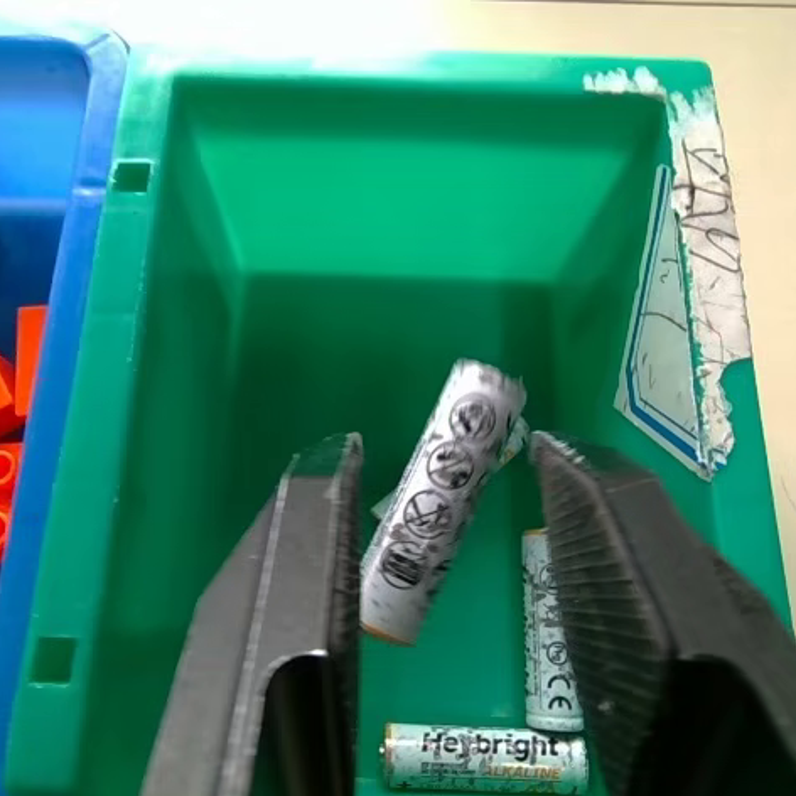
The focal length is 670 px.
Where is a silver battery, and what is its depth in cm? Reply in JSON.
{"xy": [481, 403], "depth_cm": 12.7}
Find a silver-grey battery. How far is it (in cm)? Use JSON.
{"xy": [424, 758], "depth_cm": 14.7}
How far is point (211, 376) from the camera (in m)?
0.177
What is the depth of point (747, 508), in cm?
10.8
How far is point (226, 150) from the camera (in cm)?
15.6
